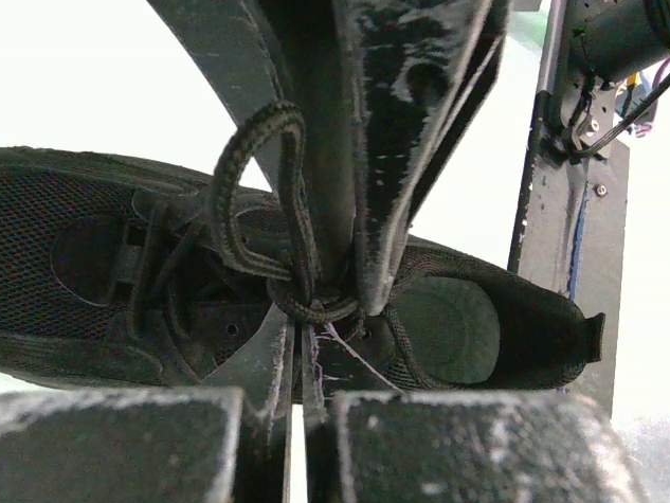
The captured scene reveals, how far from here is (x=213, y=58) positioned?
0.265 feet

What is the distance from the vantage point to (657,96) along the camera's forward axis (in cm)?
42.9

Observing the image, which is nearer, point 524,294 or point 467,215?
point 524,294

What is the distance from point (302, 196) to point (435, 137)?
0.034 meters

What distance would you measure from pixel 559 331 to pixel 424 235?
0.127m

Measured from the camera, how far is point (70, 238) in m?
0.140

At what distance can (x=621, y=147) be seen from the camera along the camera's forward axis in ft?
1.447

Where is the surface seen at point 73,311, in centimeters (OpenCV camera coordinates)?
(-8.5, 1.9, 14.1)

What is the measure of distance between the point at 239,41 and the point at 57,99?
183mm

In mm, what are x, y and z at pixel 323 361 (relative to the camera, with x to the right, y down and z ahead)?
(-3, 22, 91)

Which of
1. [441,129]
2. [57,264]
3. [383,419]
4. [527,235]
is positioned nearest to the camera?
[383,419]

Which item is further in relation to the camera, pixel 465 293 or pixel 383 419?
pixel 465 293

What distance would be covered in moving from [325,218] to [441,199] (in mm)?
226

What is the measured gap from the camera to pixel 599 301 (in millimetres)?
383

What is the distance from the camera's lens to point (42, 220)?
0.460 feet

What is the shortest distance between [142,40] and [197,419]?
10.09 inches

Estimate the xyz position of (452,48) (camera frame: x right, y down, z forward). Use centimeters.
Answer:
(1.6, -2.8, 6.3)

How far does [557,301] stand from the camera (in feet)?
0.634

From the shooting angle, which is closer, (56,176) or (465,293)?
(56,176)

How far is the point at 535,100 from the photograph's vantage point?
1.308 ft

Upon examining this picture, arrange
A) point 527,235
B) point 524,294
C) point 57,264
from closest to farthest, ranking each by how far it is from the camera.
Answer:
point 57,264 < point 524,294 < point 527,235

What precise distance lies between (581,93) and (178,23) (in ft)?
1.394

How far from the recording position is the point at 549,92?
0.402 metres
